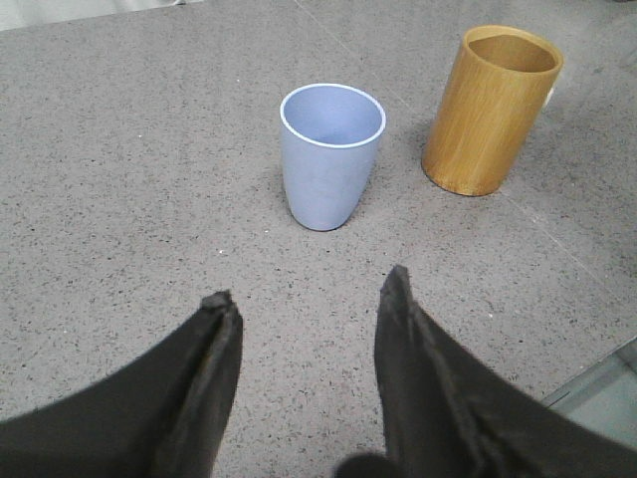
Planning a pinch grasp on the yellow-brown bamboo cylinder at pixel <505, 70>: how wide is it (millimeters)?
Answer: 77 millimeters
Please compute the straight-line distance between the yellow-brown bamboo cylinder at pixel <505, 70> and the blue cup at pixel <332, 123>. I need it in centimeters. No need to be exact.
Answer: 14 centimeters
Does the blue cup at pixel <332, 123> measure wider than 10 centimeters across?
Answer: Nope
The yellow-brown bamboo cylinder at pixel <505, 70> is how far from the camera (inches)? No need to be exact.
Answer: 15 inches
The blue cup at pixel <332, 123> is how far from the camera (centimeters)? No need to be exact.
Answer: 41 centimeters
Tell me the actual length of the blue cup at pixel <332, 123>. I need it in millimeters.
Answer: 118 millimeters
